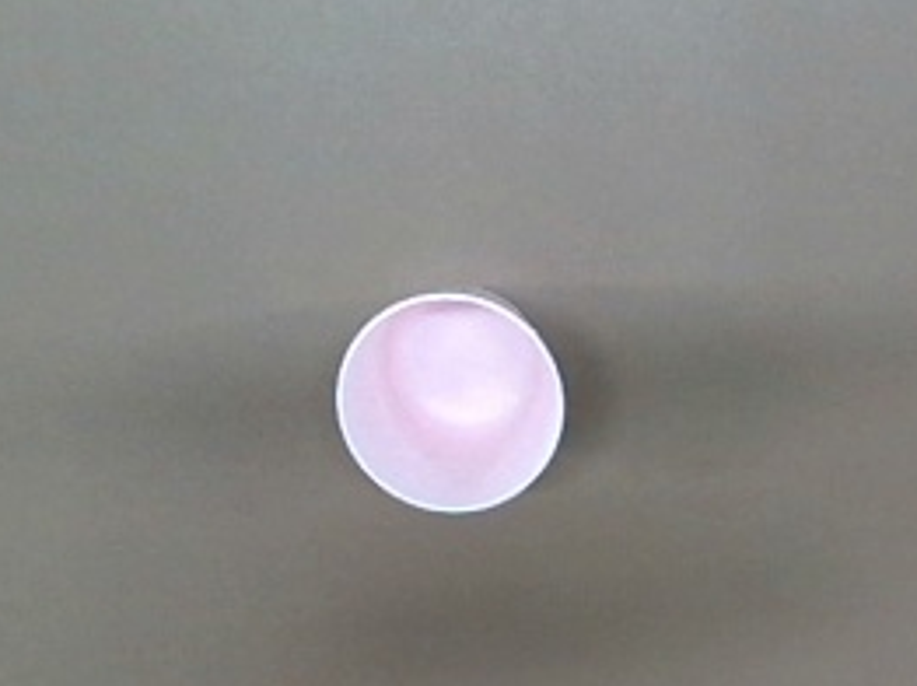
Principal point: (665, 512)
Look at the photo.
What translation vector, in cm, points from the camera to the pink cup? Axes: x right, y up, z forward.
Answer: [-8.5, 5.1, 53.4]
